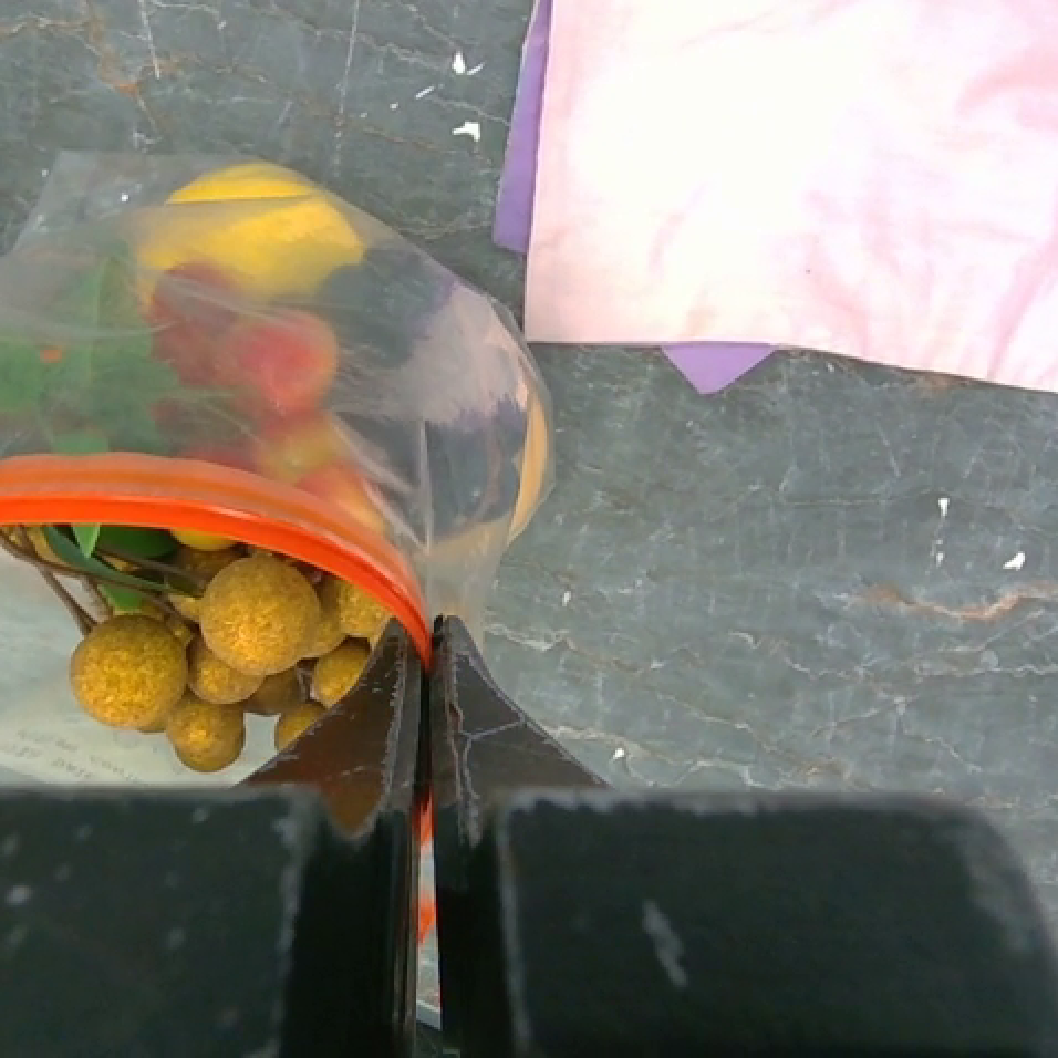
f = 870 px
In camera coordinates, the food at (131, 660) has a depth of 20.2 cm.
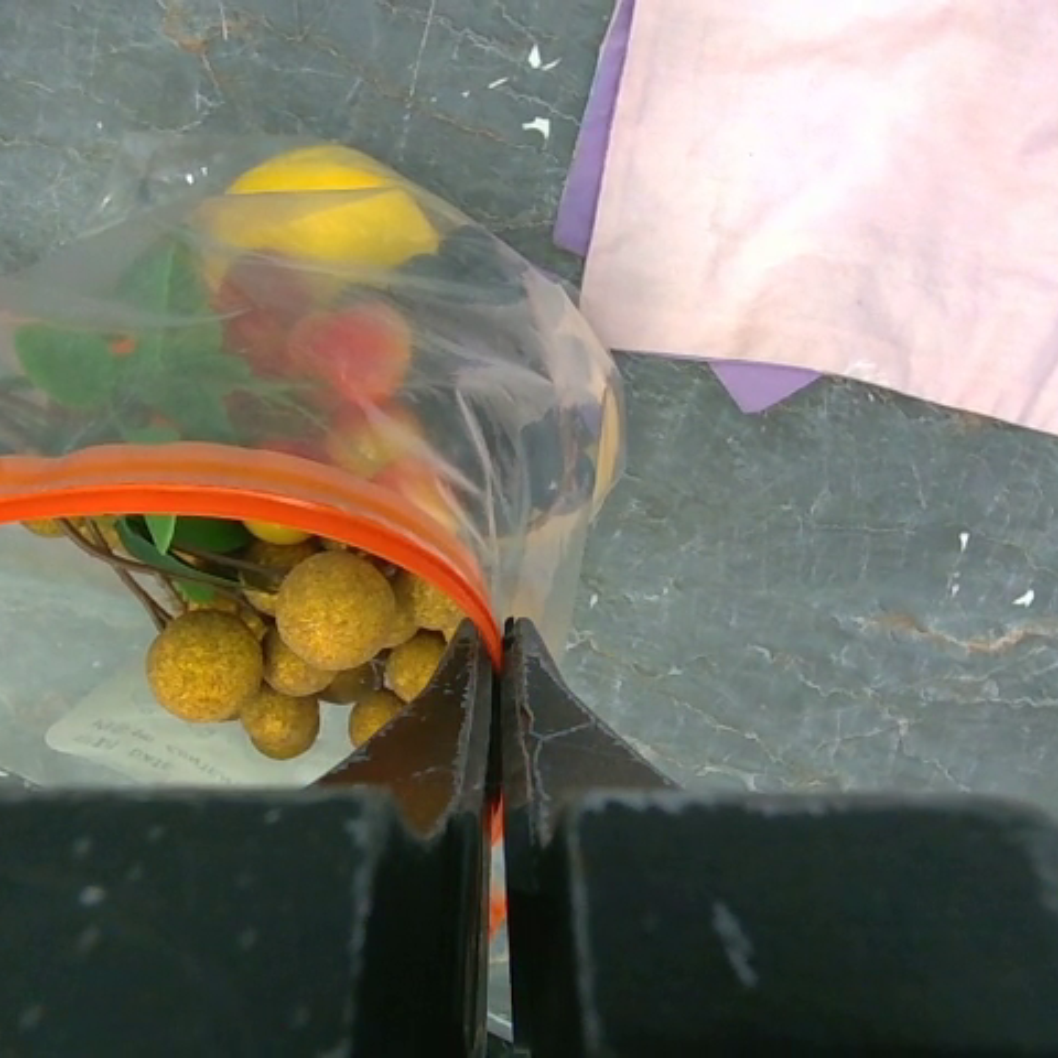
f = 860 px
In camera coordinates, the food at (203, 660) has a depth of 20.3 cm.
